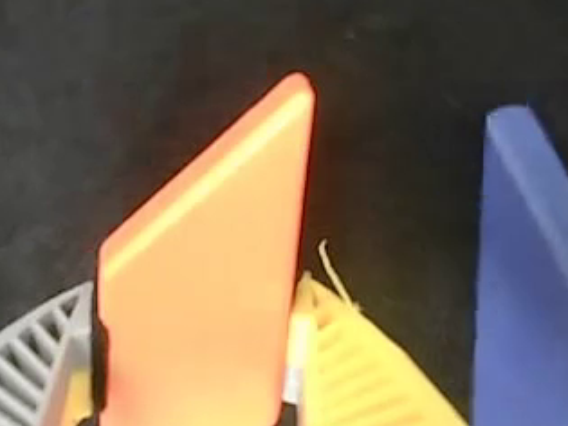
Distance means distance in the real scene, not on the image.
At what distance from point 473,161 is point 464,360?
0.121 ft

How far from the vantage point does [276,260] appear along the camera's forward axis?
11.5 centimetres

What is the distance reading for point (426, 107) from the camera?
0.425ft

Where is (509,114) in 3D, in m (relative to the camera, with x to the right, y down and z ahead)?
(0.033, -0.015, 0.126)

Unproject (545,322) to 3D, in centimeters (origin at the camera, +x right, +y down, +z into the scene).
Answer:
(3.7, 1.6, 12.4)

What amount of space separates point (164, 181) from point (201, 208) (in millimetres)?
23

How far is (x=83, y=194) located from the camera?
0.127 m

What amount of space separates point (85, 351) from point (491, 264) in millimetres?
66

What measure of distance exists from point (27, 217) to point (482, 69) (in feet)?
0.244

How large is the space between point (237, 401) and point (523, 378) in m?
0.044

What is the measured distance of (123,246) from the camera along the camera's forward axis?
11.0 centimetres

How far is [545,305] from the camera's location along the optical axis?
124 mm

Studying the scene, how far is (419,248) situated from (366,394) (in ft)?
0.128

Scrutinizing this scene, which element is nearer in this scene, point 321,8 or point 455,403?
point 321,8

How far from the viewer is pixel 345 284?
14.0 cm

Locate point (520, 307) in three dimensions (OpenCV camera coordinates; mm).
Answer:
(35, 14, 130)

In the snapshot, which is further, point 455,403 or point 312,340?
point 455,403

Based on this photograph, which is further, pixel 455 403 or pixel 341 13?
pixel 455 403

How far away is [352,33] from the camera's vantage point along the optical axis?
12.3cm

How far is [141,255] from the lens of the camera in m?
0.109

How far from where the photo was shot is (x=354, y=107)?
12.8cm
